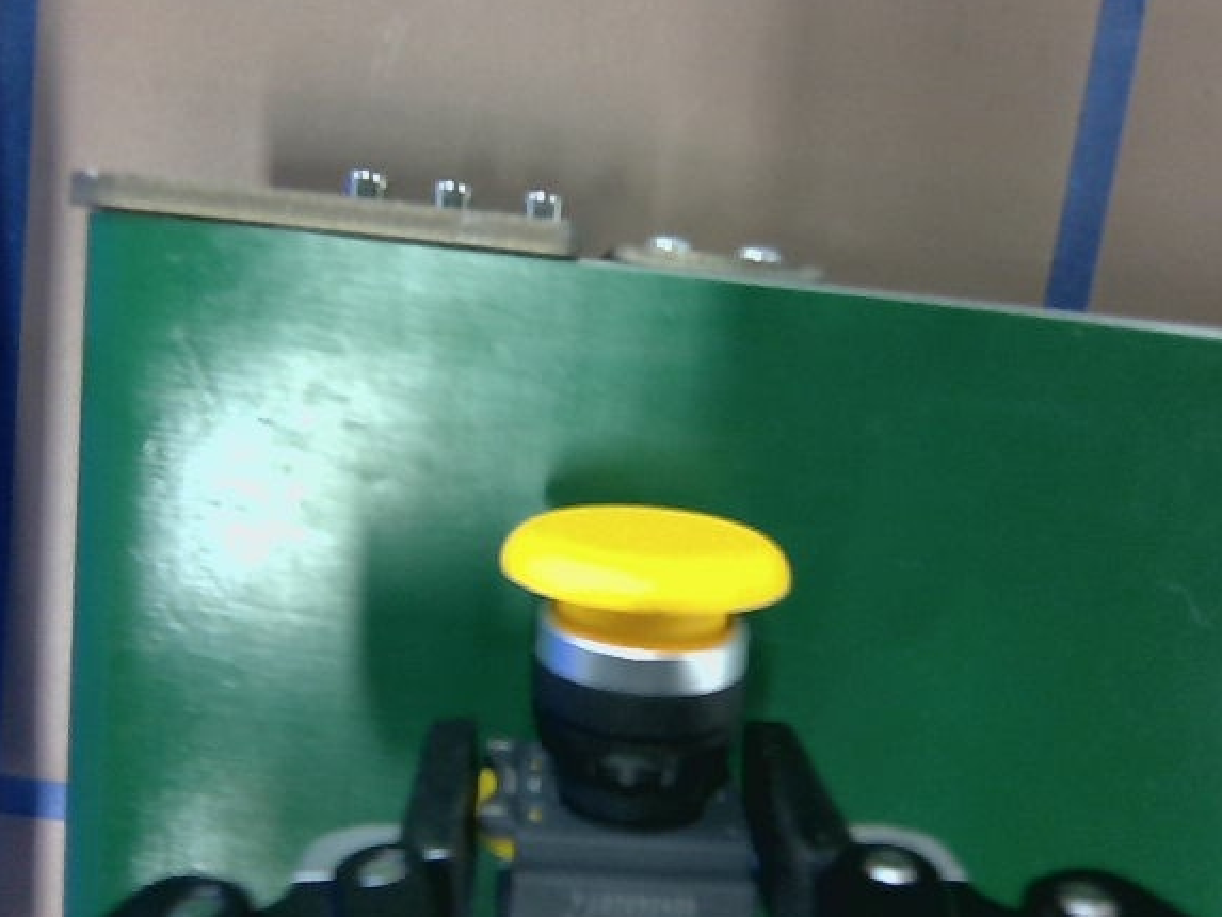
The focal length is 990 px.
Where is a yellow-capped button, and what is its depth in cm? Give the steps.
Location: (634, 576)
Edge pixels: (508, 576), (790, 576)
Span in the image = 790 - 508 = 282 px
True span: about 4.0 cm
Depth = focal length * true span / span in the image = 990 * 4.0 / 282 = 14.0 cm
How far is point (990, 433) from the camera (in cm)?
16.0
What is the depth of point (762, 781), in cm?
14.3
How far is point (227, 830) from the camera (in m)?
0.169
